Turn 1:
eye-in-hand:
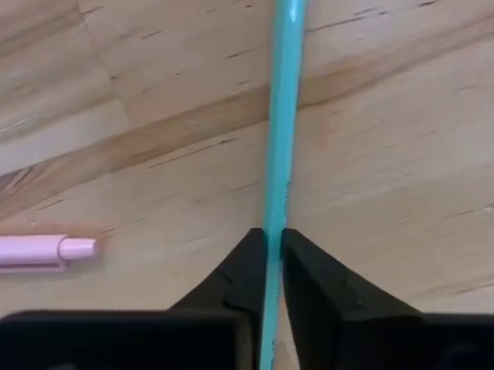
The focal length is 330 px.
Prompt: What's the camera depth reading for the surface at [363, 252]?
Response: 11.2 centimeters.

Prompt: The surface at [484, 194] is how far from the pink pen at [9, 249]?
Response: 15.4 centimeters.

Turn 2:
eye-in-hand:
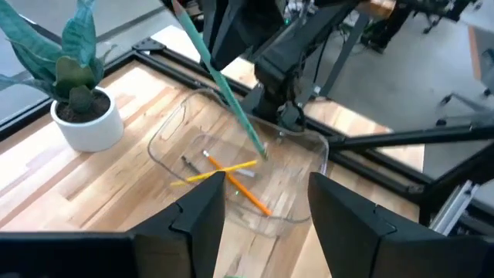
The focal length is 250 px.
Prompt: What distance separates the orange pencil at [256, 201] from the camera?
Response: 44.4 centimeters.

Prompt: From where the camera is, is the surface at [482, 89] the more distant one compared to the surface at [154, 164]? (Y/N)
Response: Y.

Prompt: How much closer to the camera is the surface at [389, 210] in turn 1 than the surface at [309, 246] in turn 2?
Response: 30.8 centimeters.

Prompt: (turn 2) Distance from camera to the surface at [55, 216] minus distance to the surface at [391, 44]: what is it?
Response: -251.2 centimeters.

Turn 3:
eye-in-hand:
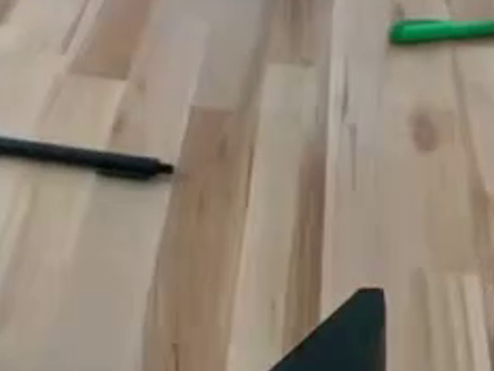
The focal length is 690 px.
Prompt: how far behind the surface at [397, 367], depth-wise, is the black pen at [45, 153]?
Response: 9.3 centimeters.

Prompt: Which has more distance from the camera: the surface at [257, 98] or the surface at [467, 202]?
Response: The surface at [257, 98].

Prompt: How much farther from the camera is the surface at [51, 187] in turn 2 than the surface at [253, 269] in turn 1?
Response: 32.8 centimeters.

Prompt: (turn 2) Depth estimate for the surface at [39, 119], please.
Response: 48.1 centimeters.

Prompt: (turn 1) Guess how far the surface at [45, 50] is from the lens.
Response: 8.9 centimeters.

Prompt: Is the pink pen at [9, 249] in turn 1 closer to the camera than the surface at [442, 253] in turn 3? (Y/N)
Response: Y.

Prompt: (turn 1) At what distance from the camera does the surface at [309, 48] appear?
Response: 8.8 centimeters.

